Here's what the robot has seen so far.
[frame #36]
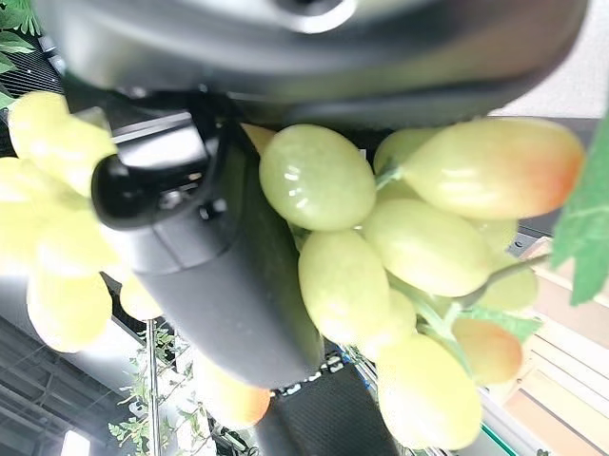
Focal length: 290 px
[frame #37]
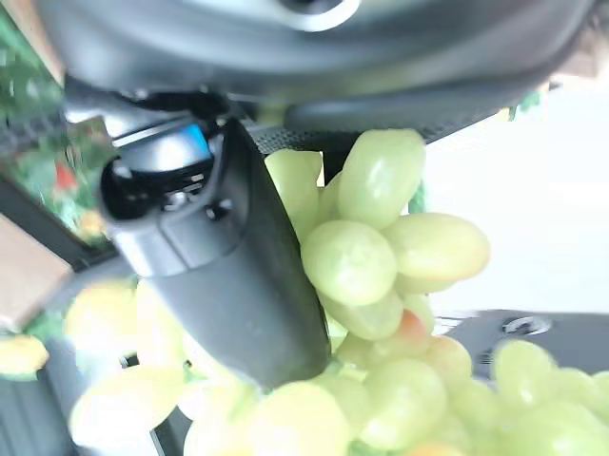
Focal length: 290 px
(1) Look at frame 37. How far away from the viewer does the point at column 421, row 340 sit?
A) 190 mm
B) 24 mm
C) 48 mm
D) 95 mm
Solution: D
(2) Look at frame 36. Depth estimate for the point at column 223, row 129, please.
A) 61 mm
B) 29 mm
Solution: A
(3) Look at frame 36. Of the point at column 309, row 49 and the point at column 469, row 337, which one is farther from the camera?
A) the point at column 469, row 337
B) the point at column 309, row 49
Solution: A
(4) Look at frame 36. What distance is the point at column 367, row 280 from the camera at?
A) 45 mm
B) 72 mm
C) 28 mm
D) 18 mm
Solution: B
